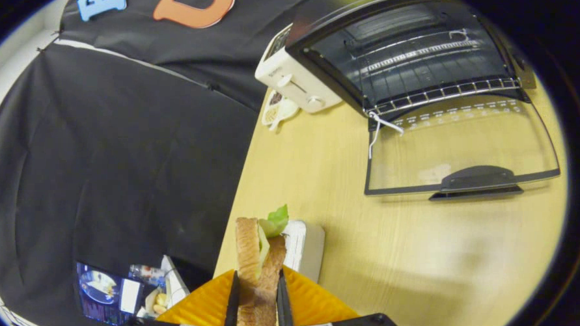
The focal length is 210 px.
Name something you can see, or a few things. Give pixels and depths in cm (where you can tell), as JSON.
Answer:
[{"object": "small white block", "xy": [306, 247], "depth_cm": 24.7}, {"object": "oven", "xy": [396, 54]}, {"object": "wire rack", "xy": [422, 75]}, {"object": "sandwich", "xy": [258, 269]}, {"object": "bench", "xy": [422, 263], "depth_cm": 17.7}]

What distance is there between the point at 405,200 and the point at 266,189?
318 millimetres

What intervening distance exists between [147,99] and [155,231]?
2.115 feet

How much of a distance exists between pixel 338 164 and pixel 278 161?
0.608 feet

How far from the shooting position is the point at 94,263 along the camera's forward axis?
46.3 cm

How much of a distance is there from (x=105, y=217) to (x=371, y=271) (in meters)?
0.89

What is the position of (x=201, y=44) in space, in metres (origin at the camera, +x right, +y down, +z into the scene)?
(-0.309, -0.544, 0.630)

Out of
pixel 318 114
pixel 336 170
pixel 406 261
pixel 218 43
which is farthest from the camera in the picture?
pixel 218 43

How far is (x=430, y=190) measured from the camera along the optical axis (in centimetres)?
20.3

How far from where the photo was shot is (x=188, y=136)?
0.81 meters

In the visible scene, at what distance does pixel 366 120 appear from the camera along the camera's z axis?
0.37 m

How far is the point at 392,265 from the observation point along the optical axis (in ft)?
0.67

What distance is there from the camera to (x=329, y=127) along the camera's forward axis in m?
0.43

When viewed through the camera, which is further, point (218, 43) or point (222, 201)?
point (222, 201)

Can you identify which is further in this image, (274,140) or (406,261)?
(274,140)

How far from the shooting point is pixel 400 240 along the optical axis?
21.7 centimetres

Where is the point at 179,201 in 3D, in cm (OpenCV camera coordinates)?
(-44.7, 17.2, 75.3)

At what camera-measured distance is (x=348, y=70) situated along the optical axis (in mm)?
259
